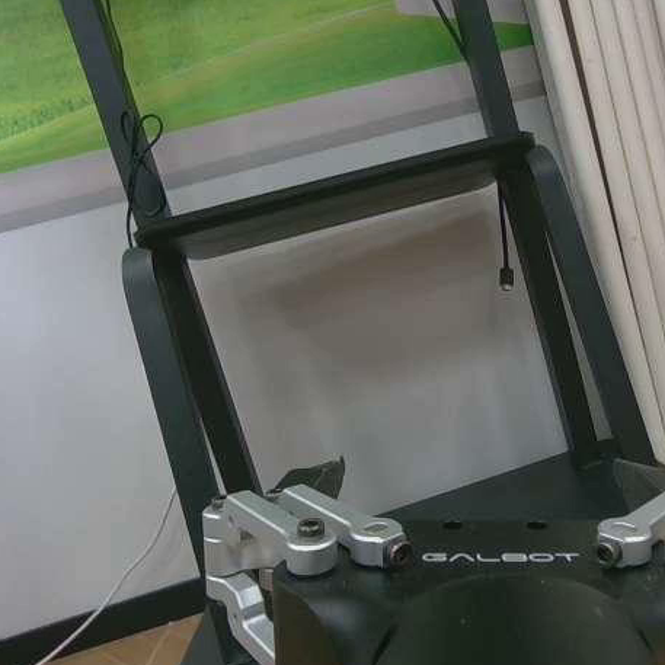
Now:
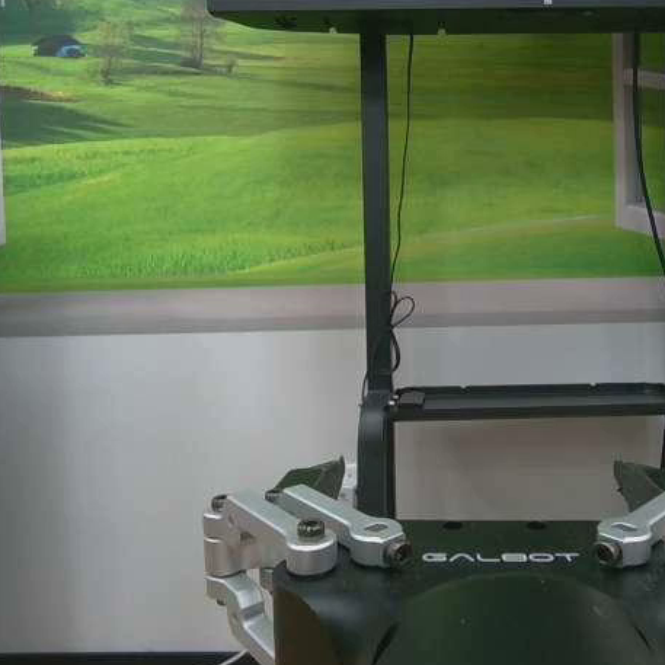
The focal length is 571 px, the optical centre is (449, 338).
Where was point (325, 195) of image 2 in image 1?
[40, 44]
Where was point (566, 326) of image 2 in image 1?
[373, 140]
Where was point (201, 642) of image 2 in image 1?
[54, 610]
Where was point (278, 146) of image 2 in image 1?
out of view
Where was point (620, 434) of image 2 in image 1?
[464, 245]
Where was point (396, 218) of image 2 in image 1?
[140, 56]
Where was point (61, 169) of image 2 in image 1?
out of view
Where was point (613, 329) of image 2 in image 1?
[425, 132]
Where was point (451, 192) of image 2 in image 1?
[198, 11]
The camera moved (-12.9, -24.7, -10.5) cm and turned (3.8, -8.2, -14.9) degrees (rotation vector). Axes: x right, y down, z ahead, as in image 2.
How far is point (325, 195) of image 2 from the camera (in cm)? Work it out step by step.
Same point in image 1: (40, 44)
Lens distortion: small
With the camera's turn undone = (40, 44) rotated by (-3.8, 8.2, 14.9) degrees = (235, 35)
Parallax in y = 35 − 195 = -160 px
Pixels from centre = 35 − 338 = -303 px
Depth = (focal length × move down − pixels from centre × move ahead) / parallax = (571 × (-24.7) − (-303) × (-10.5)) / (-160) = (-14103.7 − 3181.5) / (-160) = -17285.2 / (-160) = 108.0 cm
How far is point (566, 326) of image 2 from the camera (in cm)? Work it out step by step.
Same point in image 1: (373, 140)
Lens distortion: small
With the camera's turn undone = (373, 140) rotated by (-3.8, 8.2, 14.9) degrees = (502, 180)
Parallax in y = 180 − 326 = -146 px
Pixels from centre = 180 − 338 = -158 px
Depth = (focal length × move down − pixels from centre × move ahead) / parallax = (571 × (-24.7) − (-158) × (-10.5)) / (-146) = (-14103.7 − 1659) / (-146) = -15762.7 / (-146) = 108.0 cm
